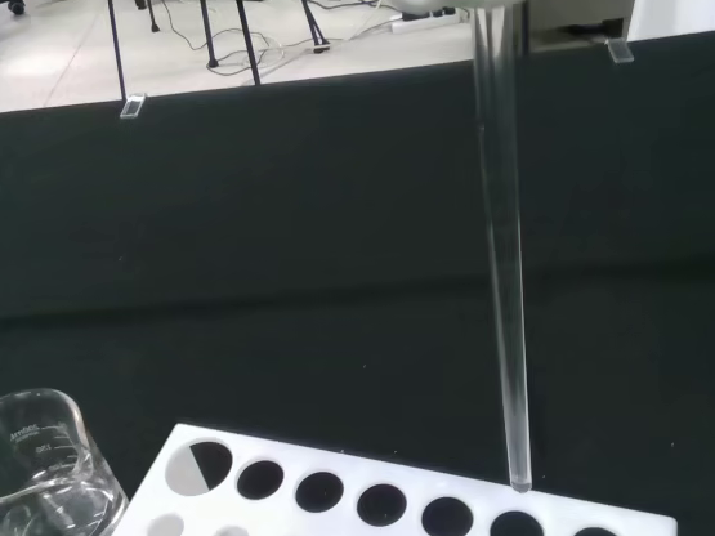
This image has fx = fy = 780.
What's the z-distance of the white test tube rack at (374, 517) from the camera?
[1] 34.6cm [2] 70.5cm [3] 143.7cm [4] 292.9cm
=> 1
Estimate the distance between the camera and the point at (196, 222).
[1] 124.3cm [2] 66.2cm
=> 2
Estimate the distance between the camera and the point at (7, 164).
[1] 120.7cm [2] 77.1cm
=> 2
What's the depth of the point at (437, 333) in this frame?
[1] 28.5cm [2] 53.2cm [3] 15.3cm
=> 2
